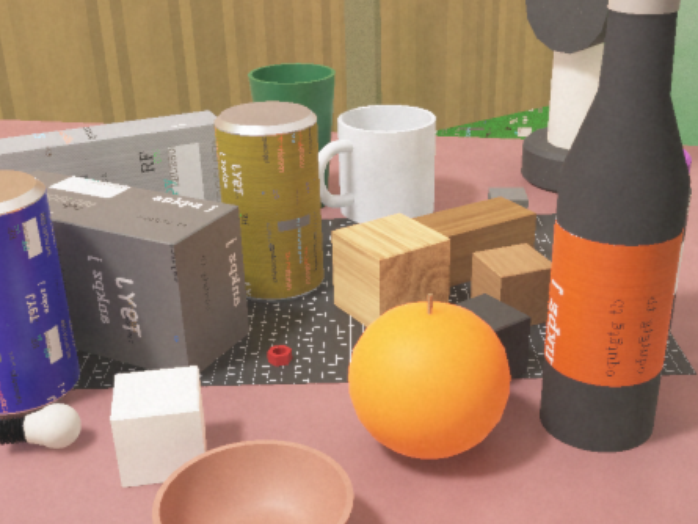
range to the box at (148, 272): 51.8 centimeters.
the block at (388, 265) depth value: 56.1 centimeters.
depth at the bowl at (253, 513): 42.4 centimeters.
Euclidean the bowl at (253, 513)–the spot at pixel (267, 389): 11.2 centimeters.
depth to the spot at pixel (380, 411): 43.4 centimeters.
greater camera distance (the spot at pixel (225, 214), the spot at pixel (603, 339)): The spot at pixel (225, 214).
the spot at pixel (267, 389) z-depth: 52.8 centimeters.
the spot at pixel (490, 286) range from camera: 58.0 centimeters.
